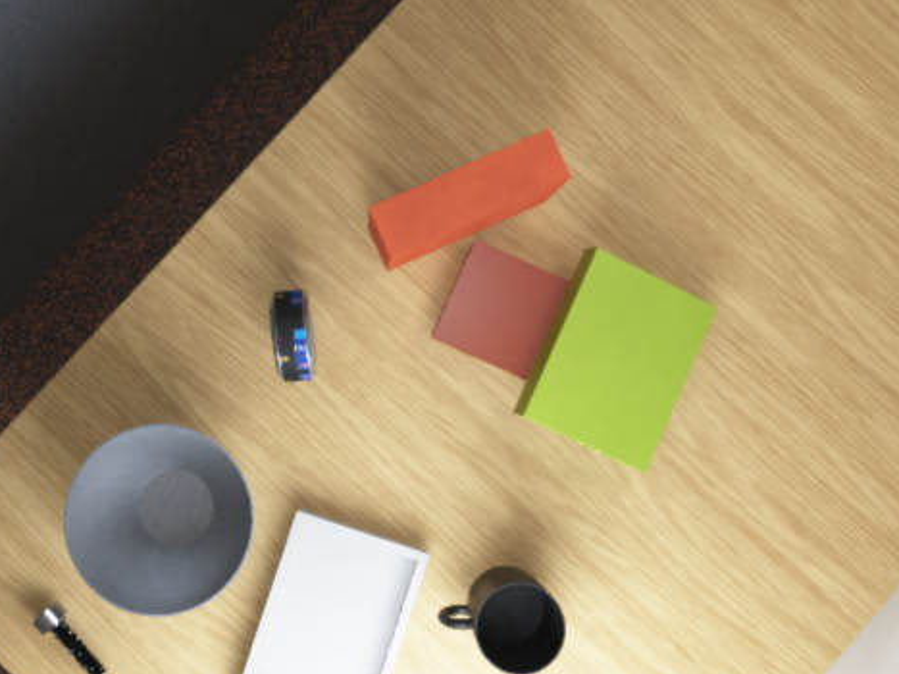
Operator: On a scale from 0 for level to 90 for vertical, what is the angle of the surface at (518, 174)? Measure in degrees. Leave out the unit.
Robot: 0
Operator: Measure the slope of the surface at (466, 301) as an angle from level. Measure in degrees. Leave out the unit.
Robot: 0
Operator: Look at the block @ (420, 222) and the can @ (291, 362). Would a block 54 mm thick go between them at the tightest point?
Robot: Yes.
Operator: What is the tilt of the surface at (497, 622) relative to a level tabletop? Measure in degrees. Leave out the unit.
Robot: 0
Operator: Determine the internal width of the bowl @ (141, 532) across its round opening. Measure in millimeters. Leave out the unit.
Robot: 164
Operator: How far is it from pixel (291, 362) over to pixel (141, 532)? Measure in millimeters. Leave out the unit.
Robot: 229
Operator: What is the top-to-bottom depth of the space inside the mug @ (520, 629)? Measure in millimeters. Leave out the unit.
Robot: 86
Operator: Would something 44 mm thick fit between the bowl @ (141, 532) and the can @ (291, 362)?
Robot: Yes.
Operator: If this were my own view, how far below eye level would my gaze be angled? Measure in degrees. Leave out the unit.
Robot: 85
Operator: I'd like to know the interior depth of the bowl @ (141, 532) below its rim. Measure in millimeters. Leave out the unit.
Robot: 83
